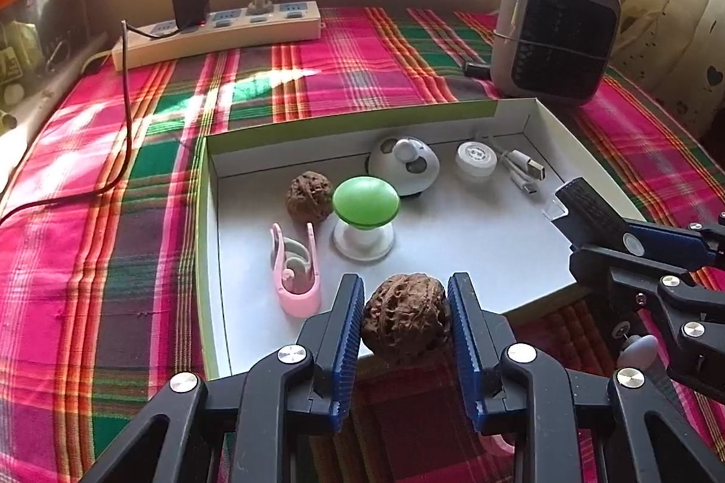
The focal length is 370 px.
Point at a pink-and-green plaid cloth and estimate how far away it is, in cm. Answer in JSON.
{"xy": [123, 249], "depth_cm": 16.8}
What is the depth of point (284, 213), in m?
0.203
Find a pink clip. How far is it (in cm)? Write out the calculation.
Pixel: (297, 271)
Edge pixels: (272, 271), (318, 269)
Span in the image = sqrt((318 - 272)^2 + (271 - 269)^2) = 46 px
Actual span: about 2.1 cm
Distance from the camera = focal length * actual span / span in the image = 370 * 2.1 / 46 = 16.9 cm
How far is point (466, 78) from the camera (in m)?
0.347
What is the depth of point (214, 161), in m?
0.204
